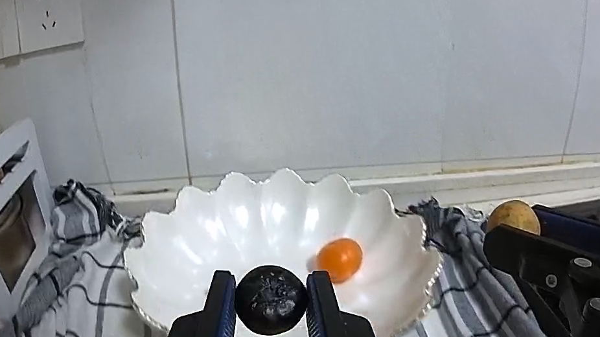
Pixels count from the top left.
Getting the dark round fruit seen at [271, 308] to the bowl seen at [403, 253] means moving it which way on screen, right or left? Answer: right
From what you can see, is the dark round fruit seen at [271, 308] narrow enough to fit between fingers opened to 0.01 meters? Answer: no
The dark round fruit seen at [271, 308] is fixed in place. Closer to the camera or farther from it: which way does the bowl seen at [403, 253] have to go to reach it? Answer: closer
